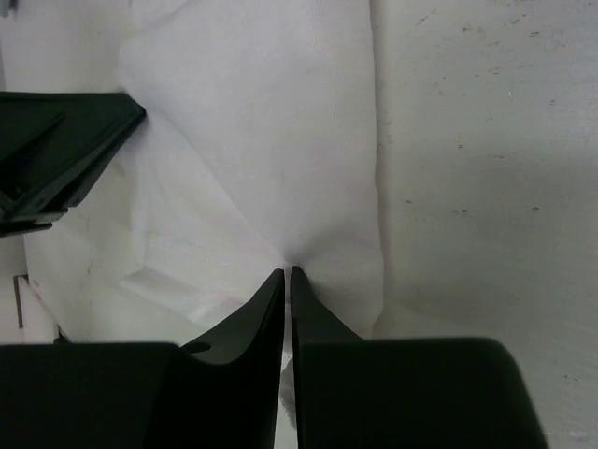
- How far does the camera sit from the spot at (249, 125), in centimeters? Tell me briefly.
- The depth is 16.4 cm.
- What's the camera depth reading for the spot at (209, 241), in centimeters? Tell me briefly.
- It's 19.3 cm away.
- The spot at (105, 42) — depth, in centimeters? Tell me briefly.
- The camera is 26.9 cm from the spot at (105, 42).
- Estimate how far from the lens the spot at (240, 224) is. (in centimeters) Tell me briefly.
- Roughly 17.8 cm.
